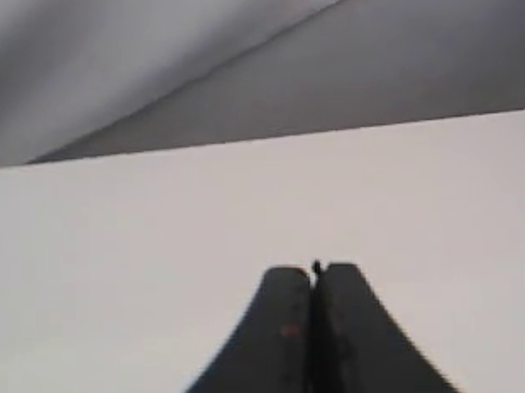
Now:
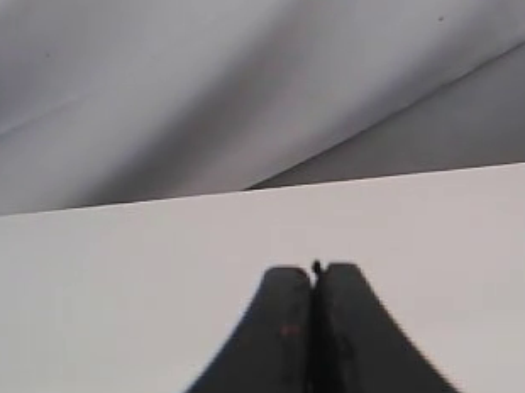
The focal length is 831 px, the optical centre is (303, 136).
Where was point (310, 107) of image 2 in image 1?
[97, 76]
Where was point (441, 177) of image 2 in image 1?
[232, 150]
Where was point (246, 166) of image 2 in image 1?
[24, 141]
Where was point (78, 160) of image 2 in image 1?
out of view
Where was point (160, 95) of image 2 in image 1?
out of view
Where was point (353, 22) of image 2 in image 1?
out of view
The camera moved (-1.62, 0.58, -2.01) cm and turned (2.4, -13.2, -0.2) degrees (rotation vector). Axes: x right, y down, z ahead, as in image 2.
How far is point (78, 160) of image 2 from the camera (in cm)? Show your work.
In image 1: out of view, so can't triangulate
Estimated depth ≈ 82.0 cm
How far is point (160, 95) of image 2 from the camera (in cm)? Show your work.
In image 1: out of view, so can't triangulate
Estimated depth ≈ 81.2 cm
